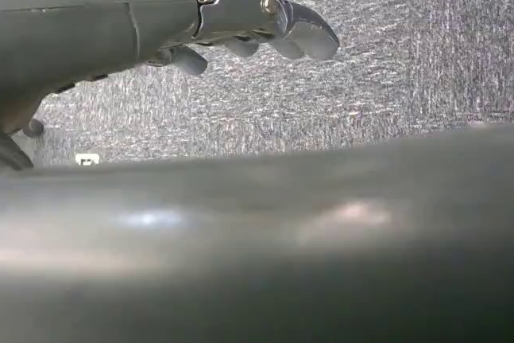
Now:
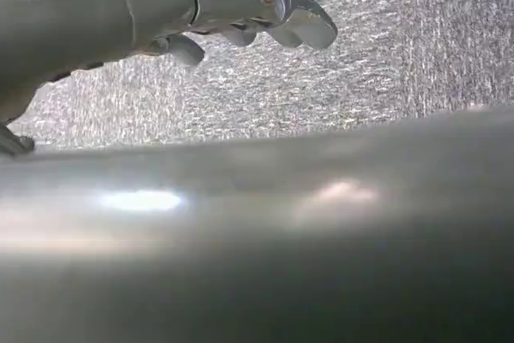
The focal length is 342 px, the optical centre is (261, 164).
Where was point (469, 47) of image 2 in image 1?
[478, 42]
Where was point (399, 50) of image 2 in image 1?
[407, 43]
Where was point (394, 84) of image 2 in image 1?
[400, 78]
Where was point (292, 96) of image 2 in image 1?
[297, 87]
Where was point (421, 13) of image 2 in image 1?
[430, 5]
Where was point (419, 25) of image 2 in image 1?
[427, 18]
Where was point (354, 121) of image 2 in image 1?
[358, 114]
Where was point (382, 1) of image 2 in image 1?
out of view
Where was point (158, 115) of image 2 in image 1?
[164, 102]
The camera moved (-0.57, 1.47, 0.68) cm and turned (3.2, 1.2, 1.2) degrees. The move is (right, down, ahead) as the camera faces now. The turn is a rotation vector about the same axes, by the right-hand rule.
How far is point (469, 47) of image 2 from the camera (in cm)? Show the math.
In image 1: (478, 42)
Lens distortion: small
With the camera's turn undone = (478, 42) rotated by (-3.2, -1.2, -1.2) degrees = (462, 60)
Disparity in y = 60 - 47 = 13 px
Pixels from centre = 60 - 164 = -104 px
Depth = (focal length * move down - pixels from centre * move ahead) / disparity = (342 * 1.47 - (-104) * 0.68) / 13 = (502.74 - (-70.72)) / 13 = 573.46 / 13 = 44.1 cm
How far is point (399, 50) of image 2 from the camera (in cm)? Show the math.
In image 1: (407, 43)
Lens distortion: small
With the camera's turn undone = (407, 43) rotated by (-3.2, -1.2, -1.2) degrees = (394, 62)
Disparity in y = 62 - 50 = 12 px
Pixels from centre = 62 - 164 = -102 px
Depth = (focal length * move down - pixels from centre * move ahead) / disparity = (342 * 1.47 - (-102) * 0.68) / 12 = (502.74 - (-69.36)) / 12 = 572.1 / 12 = 47.7 cm
